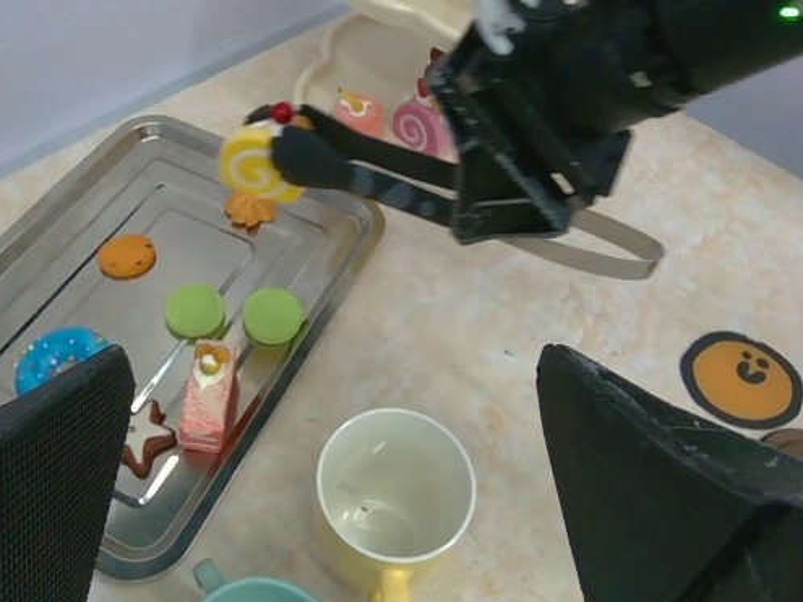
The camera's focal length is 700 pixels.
forward fingertip travel left to the yellow mug near [396, 474] ... 88 millimetres
forward fingertip travel left to the pink cake near [210, 393] ... 148 millimetres
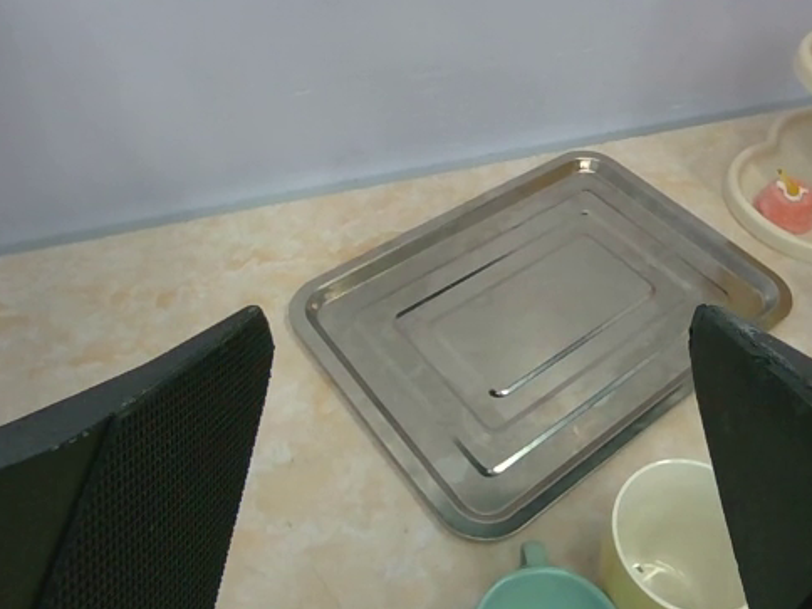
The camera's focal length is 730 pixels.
forward fingertip travel left to the steel tray near [495, 331] ... 227 millimetres
forward fingertip travel left to the teal cup near [539, 599] ... 16 millimetres
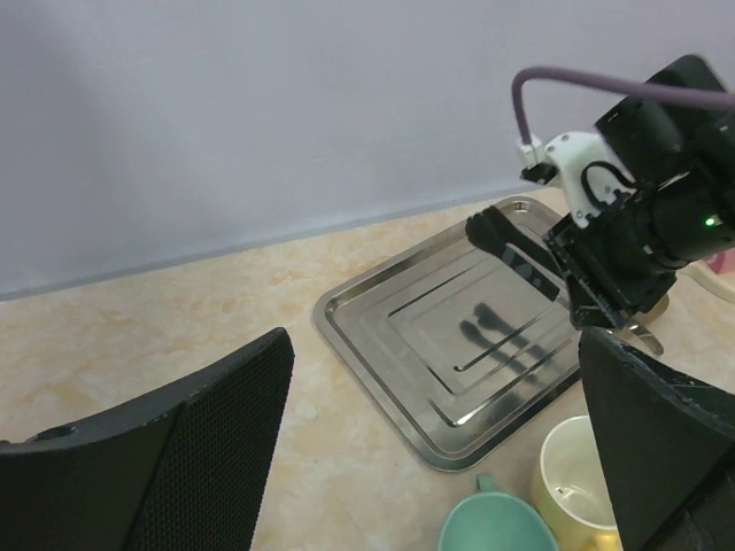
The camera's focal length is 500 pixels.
forward fingertip travel left to the teal cup near [493, 522] ... 18 millimetres
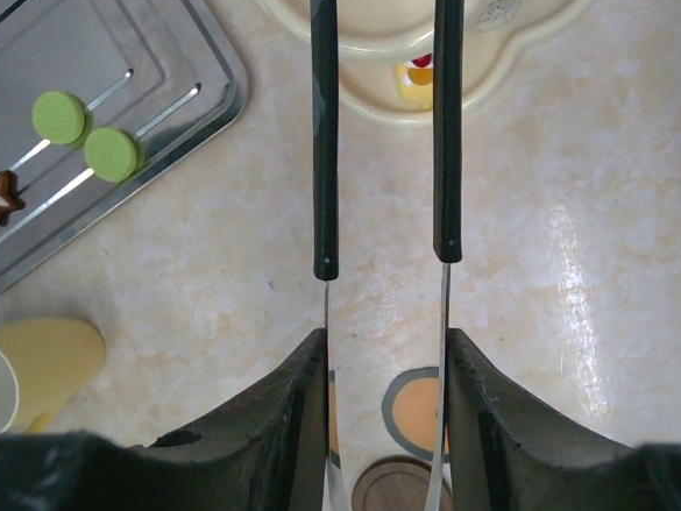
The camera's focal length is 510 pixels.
forward fingertip travel left to the yellow mug near [4, 395] ... 96 millimetres
